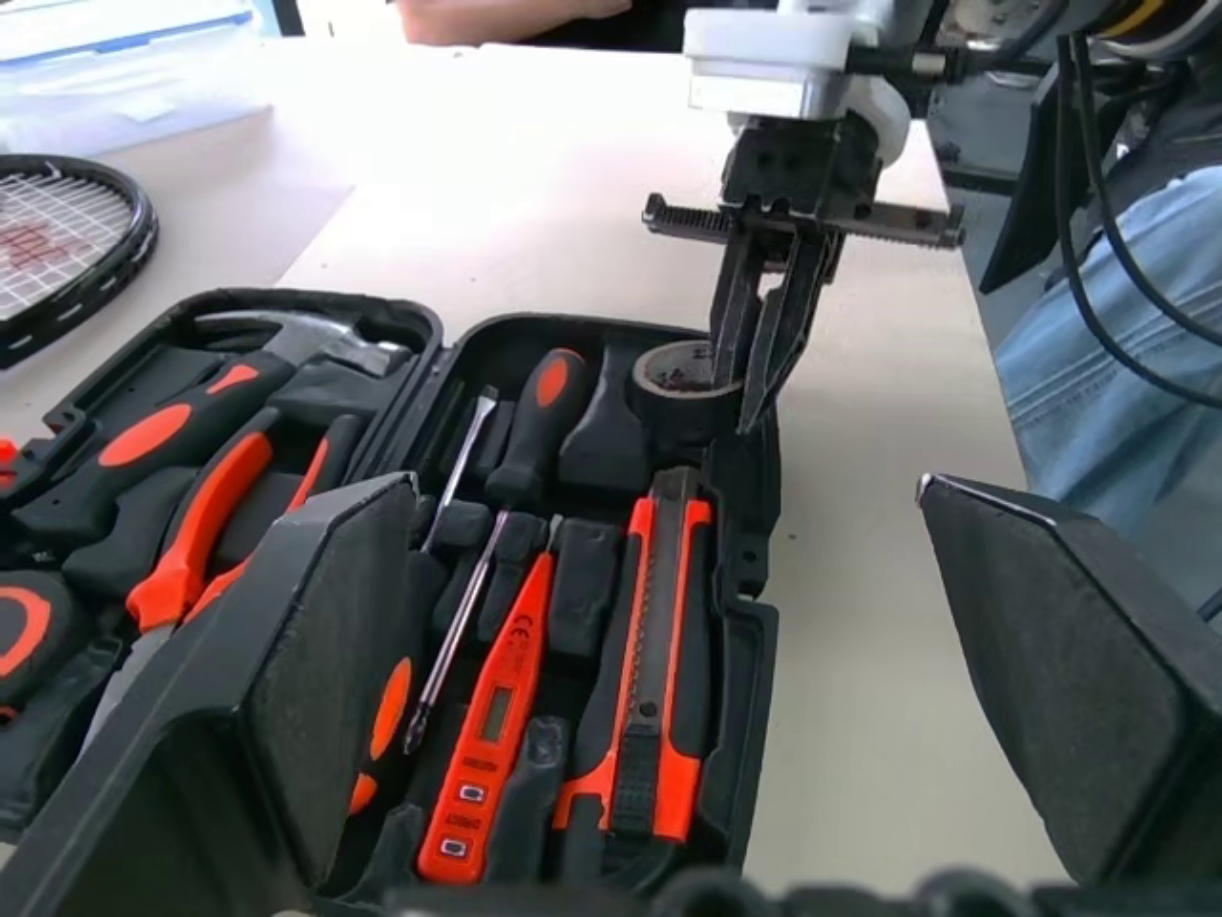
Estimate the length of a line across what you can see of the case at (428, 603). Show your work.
True size ≈ 22.5 cm
Endpoints: (79, 603), (760, 603)
Size in the image = 760 - 79 = 681 px
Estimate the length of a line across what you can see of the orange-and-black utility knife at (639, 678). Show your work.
True size ≈ 3.4 cm
Endpoints: (600, 668), (709, 696)
Size in the image = √((709 - 600)² + (696 - 668)²) = 113 px
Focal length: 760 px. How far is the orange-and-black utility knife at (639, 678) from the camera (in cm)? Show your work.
Depth = focal length · true size / size in the image = 760 · 3.4 / 113 = 22.9 cm
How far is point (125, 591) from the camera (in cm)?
25.0
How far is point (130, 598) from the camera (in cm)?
24.2
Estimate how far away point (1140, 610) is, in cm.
6.5
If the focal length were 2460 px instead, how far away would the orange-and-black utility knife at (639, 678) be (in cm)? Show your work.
Depth = focal length · true size / size in the image = 2460 · 3.4 / 113 = 74.0 cm
